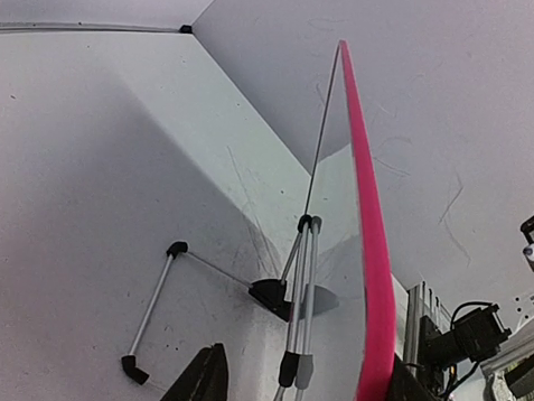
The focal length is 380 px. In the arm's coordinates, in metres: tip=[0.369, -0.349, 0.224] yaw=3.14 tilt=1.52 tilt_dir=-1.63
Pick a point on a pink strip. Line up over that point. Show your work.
Pink strip: pixel (377, 367)
Going straight down, the gripper lands at: (300, 360)
Offset right in the picture ≈ -0.001 m
Offset up in the picture ≈ -0.013 m
Picture right, in the arm's axes = (cos(yaw), sin(yaw)) = (cos(3.14), sin(3.14)) = (-1.000, 0.002)
Picture up, in the arm's axes = (-sin(yaw), cos(yaw)) = (-0.002, -1.000)
Move = offset right · picture right + offset up · picture up = -0.001 · (-1.000, 0.002) + (-0.013) · (-0.002, -1.000) = (0.001, 0.013) m
New position = tip + move = (0.369, -0.349) + (0.001, 0.013) = (0.370, -0.336) m
Distance to move = √(0.001² + 0.013²) = 0.013 m
Lined up already (within 0.02 m)? 0.013 < 0.02, so yes
